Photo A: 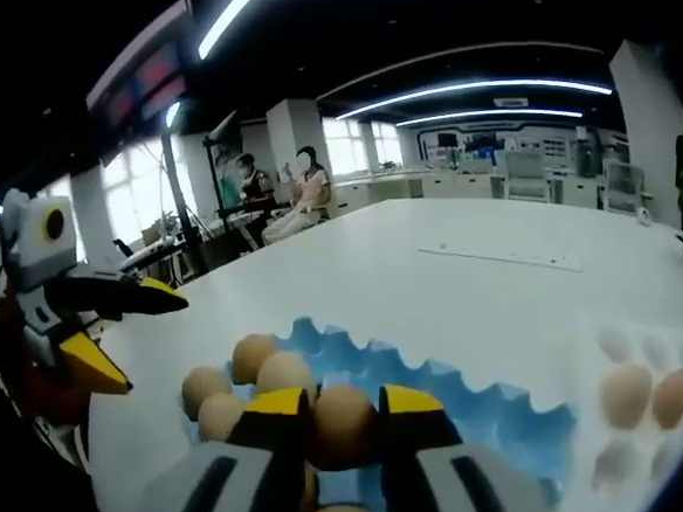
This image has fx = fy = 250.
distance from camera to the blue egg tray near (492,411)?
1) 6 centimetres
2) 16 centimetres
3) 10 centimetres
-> 3
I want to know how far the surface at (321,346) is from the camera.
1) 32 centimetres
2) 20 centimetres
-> 2
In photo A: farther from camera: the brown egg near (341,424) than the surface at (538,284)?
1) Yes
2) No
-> 2
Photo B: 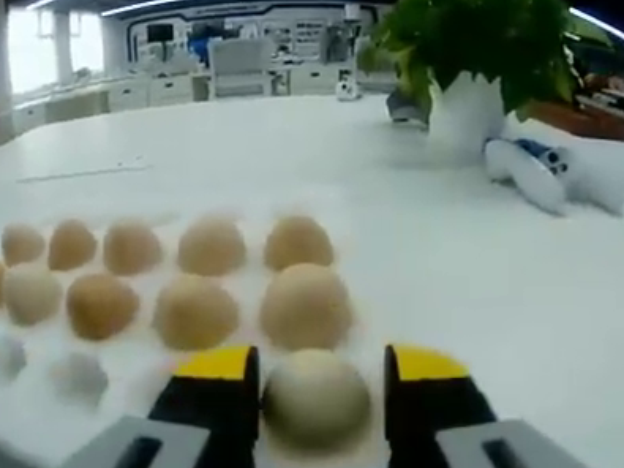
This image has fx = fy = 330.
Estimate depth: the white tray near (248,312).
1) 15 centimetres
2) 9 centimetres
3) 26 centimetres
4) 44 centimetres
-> 1
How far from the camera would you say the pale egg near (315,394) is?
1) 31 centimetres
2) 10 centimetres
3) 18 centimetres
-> 2
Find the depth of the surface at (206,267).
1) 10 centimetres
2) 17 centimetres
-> 2
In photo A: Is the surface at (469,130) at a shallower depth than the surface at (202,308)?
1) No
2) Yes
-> 1
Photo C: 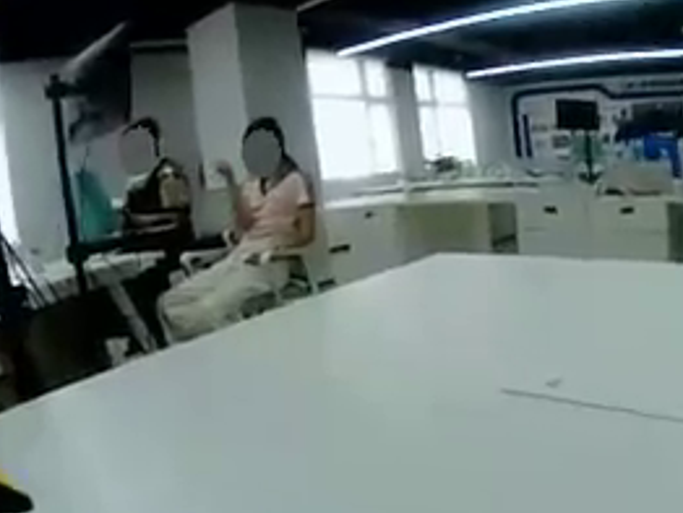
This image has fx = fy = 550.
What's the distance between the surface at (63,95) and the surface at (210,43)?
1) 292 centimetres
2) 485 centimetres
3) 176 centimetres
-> 1
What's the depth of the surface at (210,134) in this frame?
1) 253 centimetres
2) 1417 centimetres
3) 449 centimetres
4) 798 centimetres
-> 3
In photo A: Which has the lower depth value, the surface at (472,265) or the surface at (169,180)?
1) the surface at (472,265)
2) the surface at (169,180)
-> 1
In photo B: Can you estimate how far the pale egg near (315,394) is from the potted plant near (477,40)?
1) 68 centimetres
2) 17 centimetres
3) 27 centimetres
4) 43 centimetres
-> 4
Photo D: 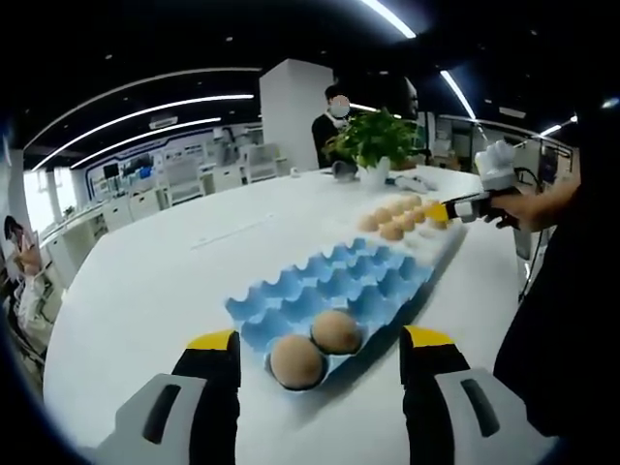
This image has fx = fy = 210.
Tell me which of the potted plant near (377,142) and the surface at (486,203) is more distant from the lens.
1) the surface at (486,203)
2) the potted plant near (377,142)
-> 2
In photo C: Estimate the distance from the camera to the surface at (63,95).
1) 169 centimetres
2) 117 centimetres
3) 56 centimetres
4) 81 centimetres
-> 1
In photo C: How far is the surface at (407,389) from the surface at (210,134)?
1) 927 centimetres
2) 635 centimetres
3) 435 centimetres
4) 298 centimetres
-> 3
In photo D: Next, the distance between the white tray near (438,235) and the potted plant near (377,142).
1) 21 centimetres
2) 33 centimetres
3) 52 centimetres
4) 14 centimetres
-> 3
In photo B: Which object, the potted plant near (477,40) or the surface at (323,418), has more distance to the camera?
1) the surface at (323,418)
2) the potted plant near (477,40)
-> 2
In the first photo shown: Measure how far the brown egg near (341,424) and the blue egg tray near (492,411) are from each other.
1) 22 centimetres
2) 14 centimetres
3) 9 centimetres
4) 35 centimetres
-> 3
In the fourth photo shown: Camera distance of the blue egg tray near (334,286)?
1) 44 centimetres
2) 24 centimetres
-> 2
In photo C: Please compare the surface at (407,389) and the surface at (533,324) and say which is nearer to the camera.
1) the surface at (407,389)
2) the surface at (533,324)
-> 1
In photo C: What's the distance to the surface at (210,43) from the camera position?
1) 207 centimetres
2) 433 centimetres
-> 2
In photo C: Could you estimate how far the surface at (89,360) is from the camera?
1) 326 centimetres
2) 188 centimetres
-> 2
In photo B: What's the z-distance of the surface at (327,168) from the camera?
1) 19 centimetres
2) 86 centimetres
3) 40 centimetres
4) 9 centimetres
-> 3
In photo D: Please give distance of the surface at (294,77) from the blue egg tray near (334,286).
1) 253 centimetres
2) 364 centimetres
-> 2
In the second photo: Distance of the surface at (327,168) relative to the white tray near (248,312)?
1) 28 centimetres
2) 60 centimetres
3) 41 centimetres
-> 1
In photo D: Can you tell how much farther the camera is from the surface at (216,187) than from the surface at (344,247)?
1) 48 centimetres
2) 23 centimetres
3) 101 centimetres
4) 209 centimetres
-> 4
